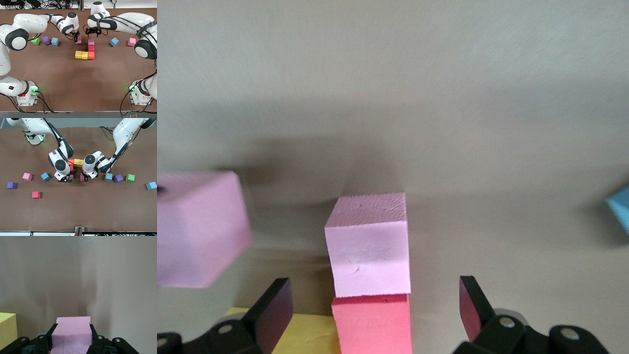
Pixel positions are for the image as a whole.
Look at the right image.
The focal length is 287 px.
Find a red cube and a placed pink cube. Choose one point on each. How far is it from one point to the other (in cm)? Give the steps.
Red cube: pixel (371, 325), depth ≈ 23.3 cm
Placed pink cube: pixel (368, 243), depth ≈ 20.5 cm
Gap in the image plane ≈ 7.4 cm
Depth gap = 23.3 − 20.5 = 2.8 cm
Distance = √(gap in the image plane² + depth gap²) = √(7.4² + 2.8²) = 7.9 cm
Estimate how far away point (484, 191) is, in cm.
25.4
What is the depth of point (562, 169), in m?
0.245
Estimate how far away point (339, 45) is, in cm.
21.6
